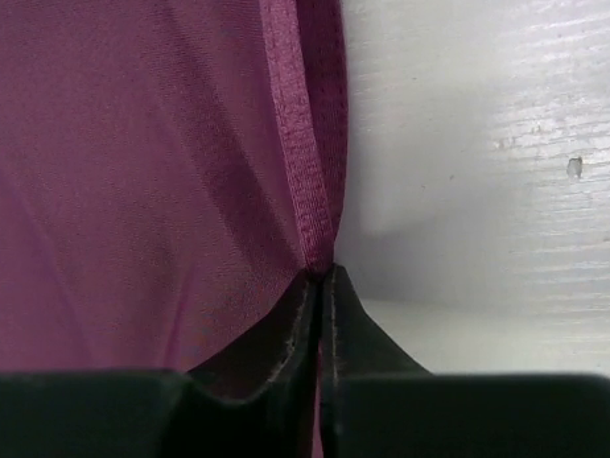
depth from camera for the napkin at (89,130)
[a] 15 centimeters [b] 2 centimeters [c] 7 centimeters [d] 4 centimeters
[a]

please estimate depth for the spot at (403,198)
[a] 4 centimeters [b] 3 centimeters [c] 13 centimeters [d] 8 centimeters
[c]

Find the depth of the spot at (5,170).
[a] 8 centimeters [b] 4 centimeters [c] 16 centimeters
[c]

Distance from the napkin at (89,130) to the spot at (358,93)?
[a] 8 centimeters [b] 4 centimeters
[a]

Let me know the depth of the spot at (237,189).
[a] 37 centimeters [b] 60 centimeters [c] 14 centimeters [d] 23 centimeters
[c]

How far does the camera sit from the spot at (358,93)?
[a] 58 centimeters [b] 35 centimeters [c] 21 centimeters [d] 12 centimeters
[d]

